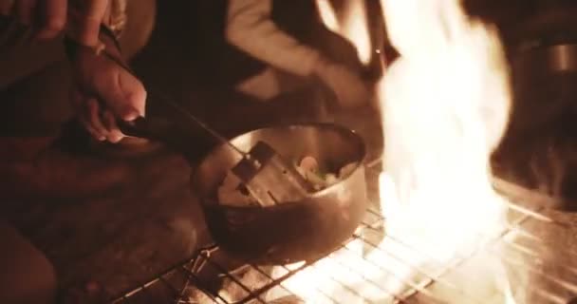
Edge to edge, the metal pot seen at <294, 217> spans 6.7 in.
